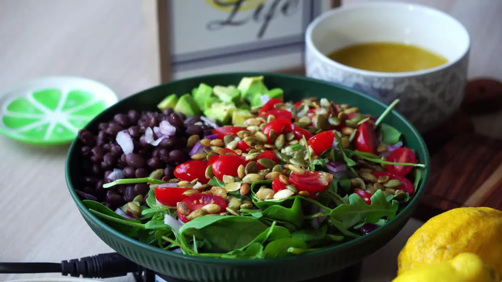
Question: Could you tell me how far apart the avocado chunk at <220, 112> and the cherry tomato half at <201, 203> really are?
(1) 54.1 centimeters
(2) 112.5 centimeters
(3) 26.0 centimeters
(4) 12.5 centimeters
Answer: 4

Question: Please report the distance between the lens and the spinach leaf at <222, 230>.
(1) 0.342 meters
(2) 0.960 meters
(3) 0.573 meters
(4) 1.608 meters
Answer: 3

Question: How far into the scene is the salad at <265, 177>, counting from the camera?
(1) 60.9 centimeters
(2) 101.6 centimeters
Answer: 1

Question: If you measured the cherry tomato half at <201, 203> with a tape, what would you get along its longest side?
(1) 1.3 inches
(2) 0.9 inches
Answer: 1

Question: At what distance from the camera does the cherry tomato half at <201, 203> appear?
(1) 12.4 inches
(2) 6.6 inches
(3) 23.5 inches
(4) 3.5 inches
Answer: 3

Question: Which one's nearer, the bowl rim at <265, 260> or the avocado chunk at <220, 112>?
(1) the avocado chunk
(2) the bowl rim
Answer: 2

